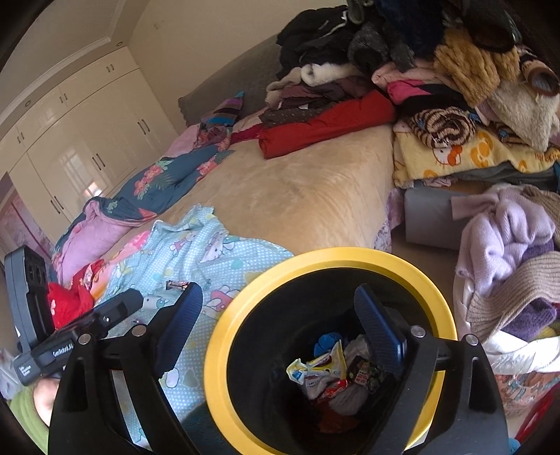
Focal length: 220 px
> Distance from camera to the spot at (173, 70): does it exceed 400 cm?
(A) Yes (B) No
(B) No
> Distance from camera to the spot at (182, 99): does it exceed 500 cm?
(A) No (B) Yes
(A) No
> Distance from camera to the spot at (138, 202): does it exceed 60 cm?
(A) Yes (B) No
(A) Yes
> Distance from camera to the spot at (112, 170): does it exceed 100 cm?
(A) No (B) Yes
(B) Yes
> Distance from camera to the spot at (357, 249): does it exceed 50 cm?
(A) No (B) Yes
(A) No
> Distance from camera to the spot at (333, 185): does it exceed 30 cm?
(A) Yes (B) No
(A) Yes
